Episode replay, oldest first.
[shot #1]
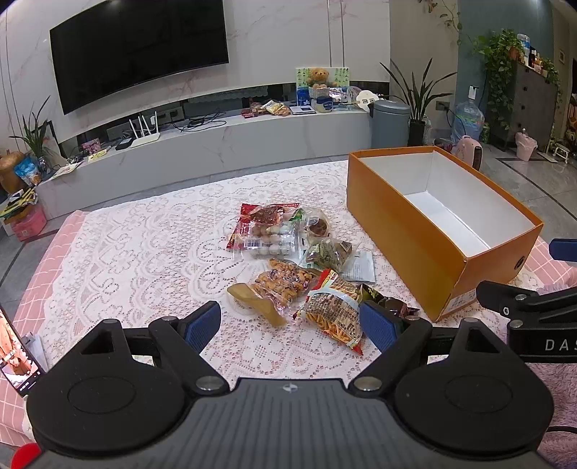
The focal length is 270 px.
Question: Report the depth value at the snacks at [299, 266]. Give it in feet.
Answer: 1.3 ft

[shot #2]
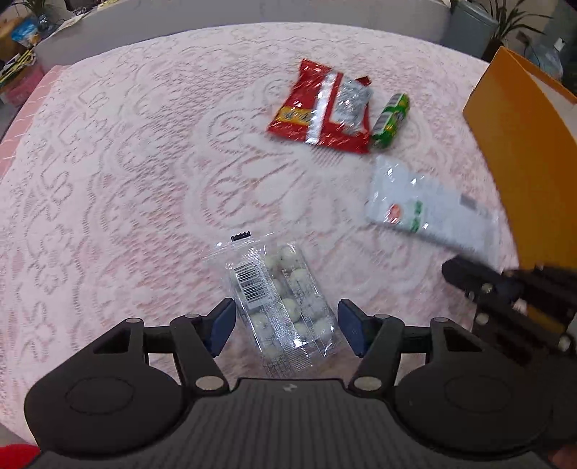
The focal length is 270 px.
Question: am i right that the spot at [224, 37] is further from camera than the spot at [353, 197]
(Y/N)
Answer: Y

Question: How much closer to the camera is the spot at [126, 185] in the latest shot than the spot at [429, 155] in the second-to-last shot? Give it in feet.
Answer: 0.9 ft

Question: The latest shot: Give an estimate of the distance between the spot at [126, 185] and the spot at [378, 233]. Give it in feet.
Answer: 0.7 ft

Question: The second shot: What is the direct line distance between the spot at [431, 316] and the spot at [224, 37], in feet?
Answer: 1.4 ft

